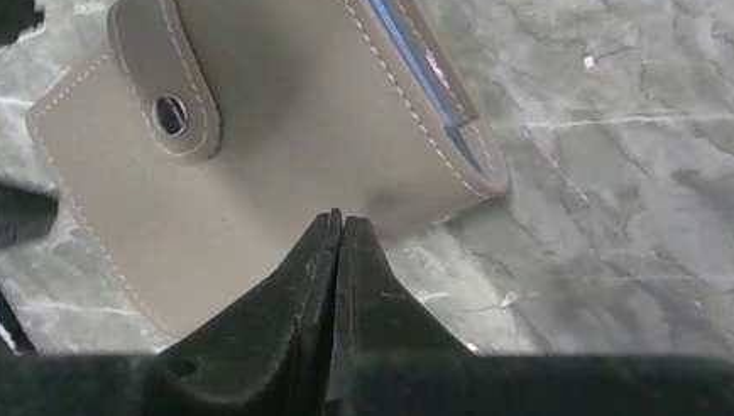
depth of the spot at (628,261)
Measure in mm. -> 160 mm.
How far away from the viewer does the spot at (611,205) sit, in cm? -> 16 cm.
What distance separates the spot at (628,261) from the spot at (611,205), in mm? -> 13 mm.
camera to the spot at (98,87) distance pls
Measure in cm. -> 17 cm.
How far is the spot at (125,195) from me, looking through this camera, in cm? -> 18 cm.
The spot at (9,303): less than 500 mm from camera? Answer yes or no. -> Yes.
